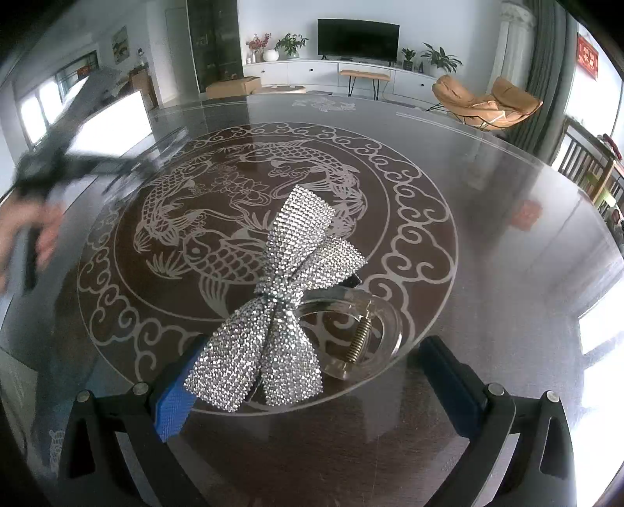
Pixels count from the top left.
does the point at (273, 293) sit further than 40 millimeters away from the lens Yes
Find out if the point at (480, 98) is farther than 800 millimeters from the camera Yes
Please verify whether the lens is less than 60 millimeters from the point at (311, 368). No
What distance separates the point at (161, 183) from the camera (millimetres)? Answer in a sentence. Measured from the camera, the point at (161, 183) is 223 millimeters away.
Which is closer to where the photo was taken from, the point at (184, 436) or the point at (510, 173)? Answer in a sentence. Of the point at (184, 436) and the point at (510, 173), the one in front from the camera's view is the point at (184, 436).
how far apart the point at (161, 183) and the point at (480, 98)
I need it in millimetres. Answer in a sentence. A string stretched from the point at (161, 183) to the point at (480, 98) would measure 2119 millimeters.
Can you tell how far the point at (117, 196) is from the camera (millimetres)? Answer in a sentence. The point at (117, 196) appears at a camera distance of 220 millimeters.
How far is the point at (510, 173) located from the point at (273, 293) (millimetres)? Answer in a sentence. The distance from the point at (510, 173) to the point at (273, 293) is 380 millimeters.
